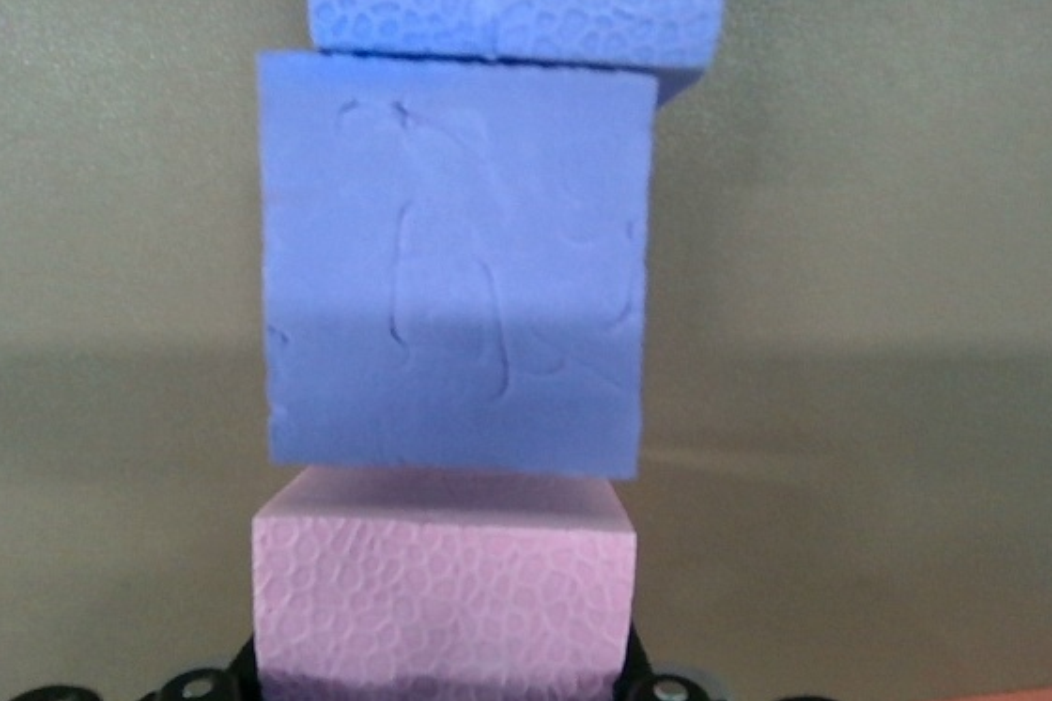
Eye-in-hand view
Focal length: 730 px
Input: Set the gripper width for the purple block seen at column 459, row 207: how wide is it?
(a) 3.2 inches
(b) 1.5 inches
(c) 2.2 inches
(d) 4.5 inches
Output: (c) 2.2 inches
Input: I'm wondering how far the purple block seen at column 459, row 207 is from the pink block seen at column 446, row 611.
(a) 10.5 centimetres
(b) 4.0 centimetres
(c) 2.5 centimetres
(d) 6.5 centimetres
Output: (d) 6.5 centimetres
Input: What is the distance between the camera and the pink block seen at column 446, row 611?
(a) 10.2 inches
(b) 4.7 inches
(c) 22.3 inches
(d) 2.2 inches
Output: (b) 4.7 inches
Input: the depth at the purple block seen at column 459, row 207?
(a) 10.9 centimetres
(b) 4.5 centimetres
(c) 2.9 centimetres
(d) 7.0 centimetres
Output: (a) 10.9 centimetres
